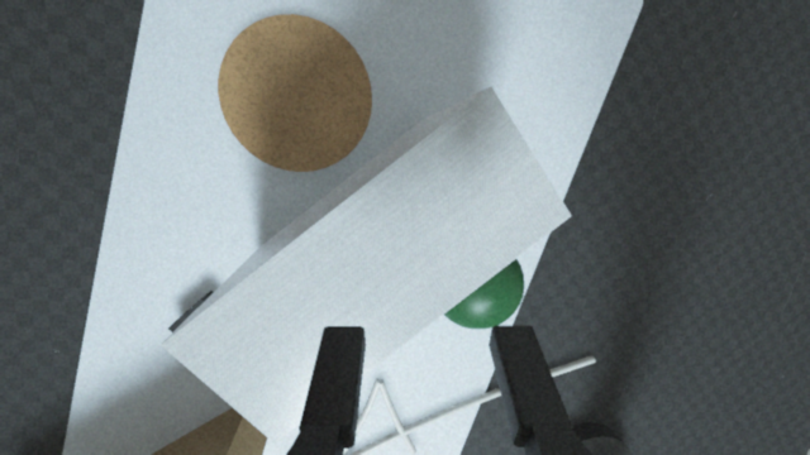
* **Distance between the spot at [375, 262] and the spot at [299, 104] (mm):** 152
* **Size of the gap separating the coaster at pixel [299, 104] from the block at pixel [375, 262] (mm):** 13
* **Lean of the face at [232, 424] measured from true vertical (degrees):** 0
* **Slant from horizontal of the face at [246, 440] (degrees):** 90
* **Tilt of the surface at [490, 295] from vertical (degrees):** 83
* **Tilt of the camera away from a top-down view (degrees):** 15
